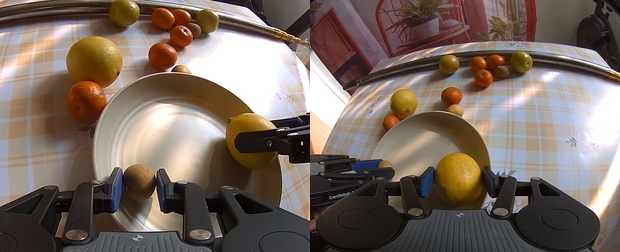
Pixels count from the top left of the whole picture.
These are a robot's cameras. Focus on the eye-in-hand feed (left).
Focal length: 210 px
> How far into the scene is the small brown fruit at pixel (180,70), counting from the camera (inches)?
9.9 in
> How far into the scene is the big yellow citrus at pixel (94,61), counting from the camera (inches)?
7.3 in
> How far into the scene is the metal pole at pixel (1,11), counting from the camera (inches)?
9.0 in
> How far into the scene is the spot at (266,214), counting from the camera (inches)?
2.7 in
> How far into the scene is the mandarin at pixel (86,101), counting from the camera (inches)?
6.9 in
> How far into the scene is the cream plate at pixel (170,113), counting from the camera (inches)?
9.1 in
